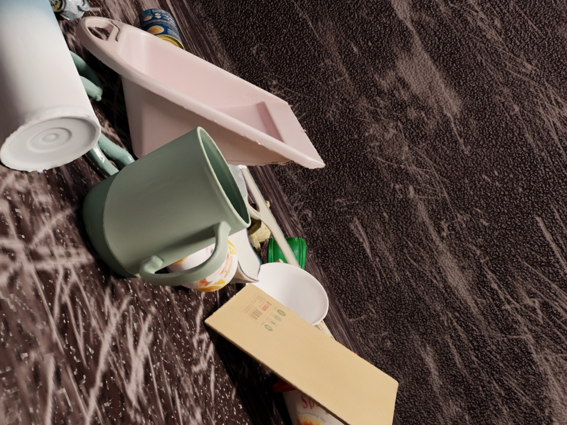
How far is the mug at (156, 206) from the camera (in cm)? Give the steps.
Edges: (99, 256), (236, 182)
Real size ≈ 11.6 cm
Size in pixels = sqrt((236 - 99)^2 + (256 - 182)^2) = 156 px
Focal length ≈ 540 px
Distance from the camera = focal length * real size / size in pixels = 540 * 11.6 / 156 = 40.2 cm
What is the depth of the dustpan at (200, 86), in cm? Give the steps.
Edges: (79, 39), (324, 163)
Real size ≈ 31.7 cm
Size in pixels = sqrt((324 - 79)^2 + (163 - 39)^2) = 275 px
Distance from the camera = focal length * real size / size in pixels = 540 * 31.7 / 275 = 62.2 cm
